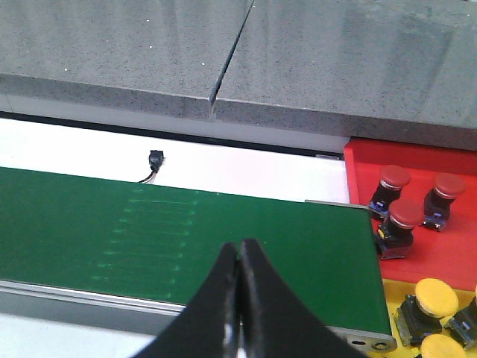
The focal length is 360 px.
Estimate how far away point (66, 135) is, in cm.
63.0
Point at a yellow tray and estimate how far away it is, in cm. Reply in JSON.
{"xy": [396, 290], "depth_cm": 40.6}
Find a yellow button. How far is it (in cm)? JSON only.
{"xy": [437, 298], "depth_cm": 33.8}
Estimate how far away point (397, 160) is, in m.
0.58
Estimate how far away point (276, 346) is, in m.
0.06
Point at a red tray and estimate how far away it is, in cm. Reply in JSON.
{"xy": [444, 255], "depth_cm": 46.2}
